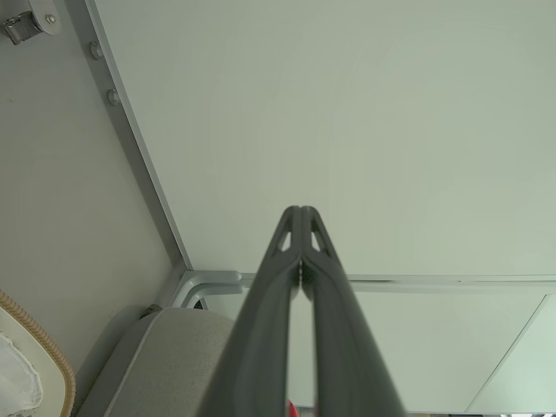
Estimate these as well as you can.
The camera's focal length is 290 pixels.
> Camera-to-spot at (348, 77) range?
35.9 centimetres
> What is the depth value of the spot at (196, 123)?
43.4 centimetres
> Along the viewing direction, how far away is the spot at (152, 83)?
41.5 centimetres
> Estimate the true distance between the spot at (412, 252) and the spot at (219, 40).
45.7 centimetres
